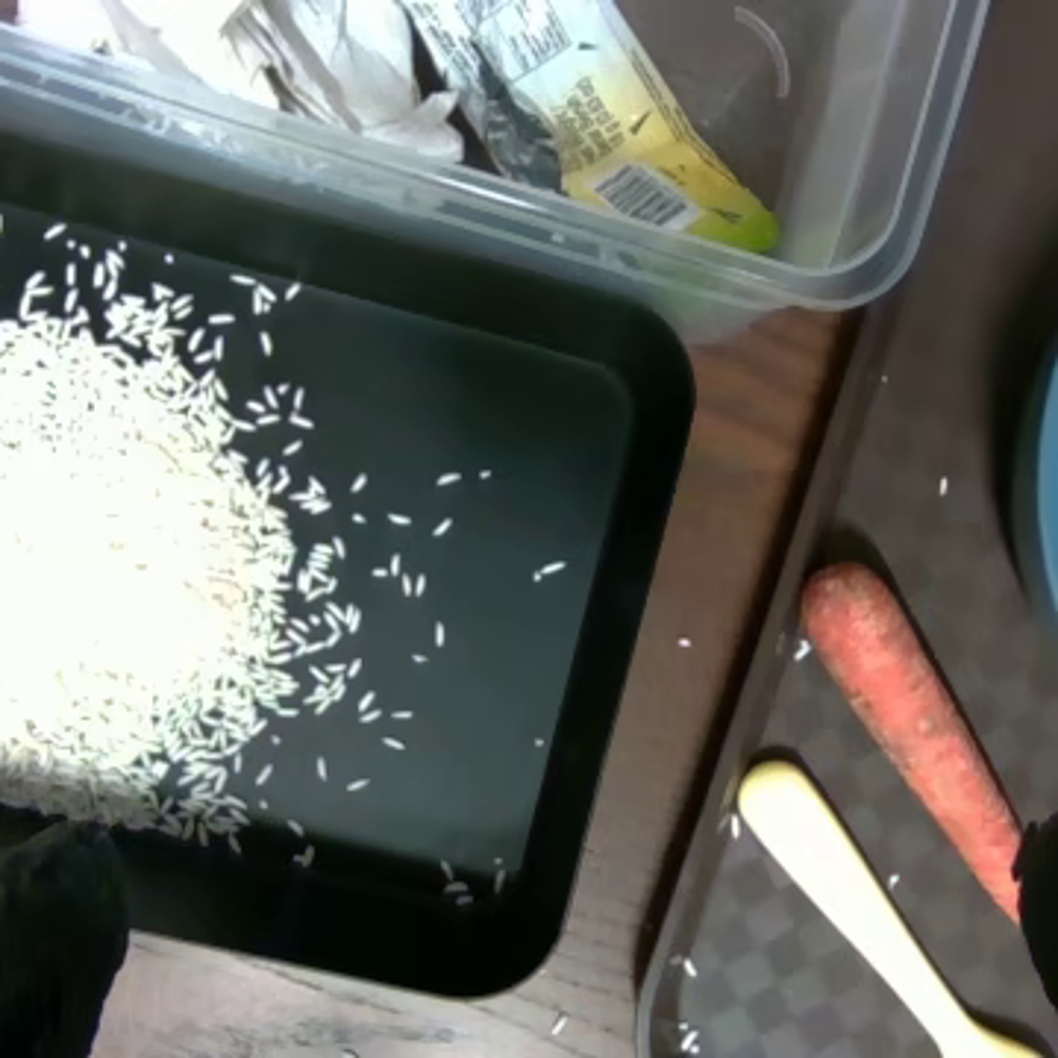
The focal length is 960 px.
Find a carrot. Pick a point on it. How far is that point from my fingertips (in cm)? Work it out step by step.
Where the fingertips would meet: pixel (557, 868), depth ≈ 9.5 cm
Carrot: pixel (862, 633), depth ≈ 27.1 cm
Ahead = object depth - fingertip depth = 27.1 - 9.5 = 17.6 cm
Right of the fingertips ≈ 8.5 cm
Down from the fingertips ≈ -0.4 cm
Total distance = √(ahead² + right² + down²) = √(17.6² + 8.5² + (-0.4)²) = 19.5 cm
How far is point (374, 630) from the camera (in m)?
0.280
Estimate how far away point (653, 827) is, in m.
0.291
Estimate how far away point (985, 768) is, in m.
0.293
